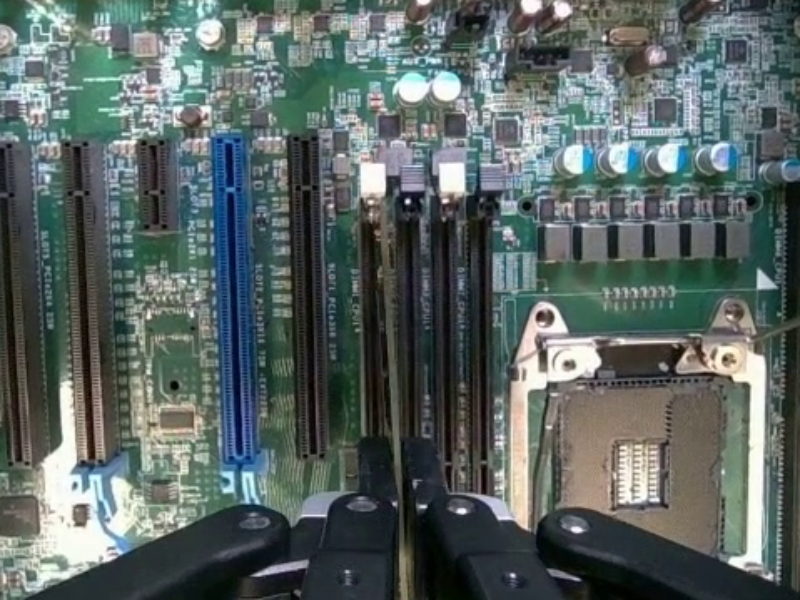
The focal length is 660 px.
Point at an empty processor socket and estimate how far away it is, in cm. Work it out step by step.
Position in the image: (637, 445)
Edge pixels: (554, 463), (720, 467)
Size in pixels = sqrt((720 - 554)^2 + (467 - 463)^2) = 166 px
Actual size: about 5.0 cm
Distance from the camera = focal length * actual size / size in pixels = 660 * 5.0 / 166 = 19.9 cm
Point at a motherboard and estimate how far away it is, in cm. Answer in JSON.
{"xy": [227, 52], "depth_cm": 18.6}
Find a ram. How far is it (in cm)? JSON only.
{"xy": [393, 370], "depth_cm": 18.6}
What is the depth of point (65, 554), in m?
0.193
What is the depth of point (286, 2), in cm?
18.5
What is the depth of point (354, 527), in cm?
10.6
